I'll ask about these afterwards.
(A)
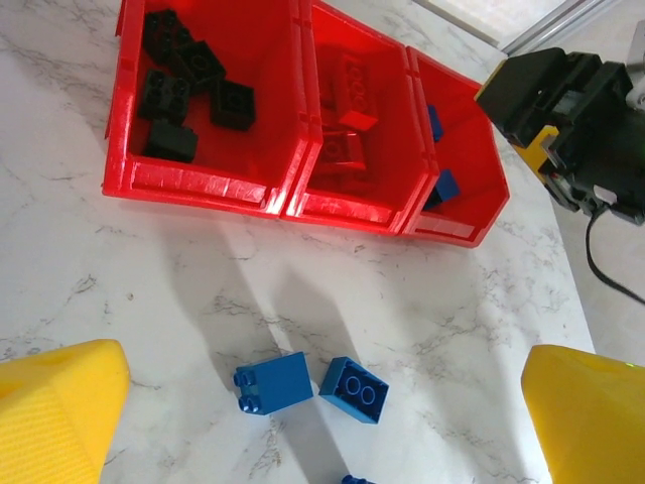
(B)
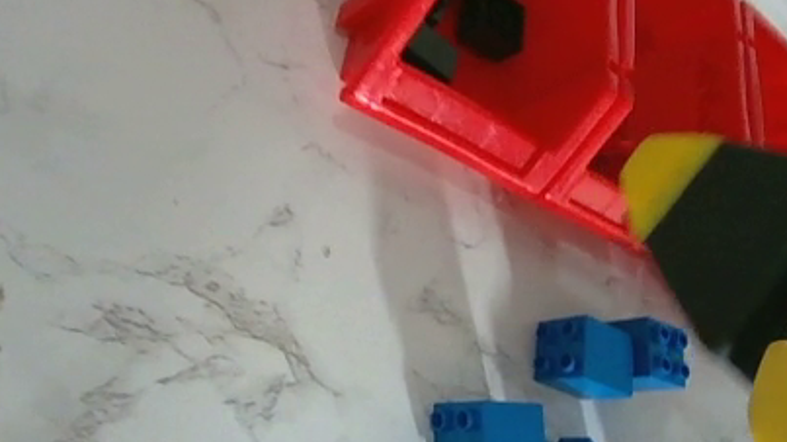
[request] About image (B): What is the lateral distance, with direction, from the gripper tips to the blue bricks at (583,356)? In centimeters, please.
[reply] right by 10.3 centimetres
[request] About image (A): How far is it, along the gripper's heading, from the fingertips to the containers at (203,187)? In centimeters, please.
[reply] around 17.8 centimetres
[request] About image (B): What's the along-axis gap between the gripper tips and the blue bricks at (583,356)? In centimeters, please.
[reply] around 20.3 centimetres
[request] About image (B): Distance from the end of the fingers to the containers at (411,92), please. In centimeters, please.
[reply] around 25.3 centimetres
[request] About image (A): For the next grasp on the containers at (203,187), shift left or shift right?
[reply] left
